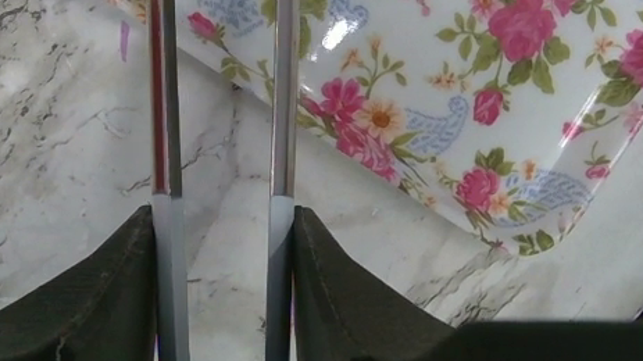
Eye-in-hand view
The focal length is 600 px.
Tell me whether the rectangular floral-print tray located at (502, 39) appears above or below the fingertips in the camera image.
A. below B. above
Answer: B
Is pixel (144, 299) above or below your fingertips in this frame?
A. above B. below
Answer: B
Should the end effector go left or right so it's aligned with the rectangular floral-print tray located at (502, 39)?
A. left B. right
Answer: B
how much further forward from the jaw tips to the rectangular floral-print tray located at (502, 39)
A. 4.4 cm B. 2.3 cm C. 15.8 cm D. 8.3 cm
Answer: D
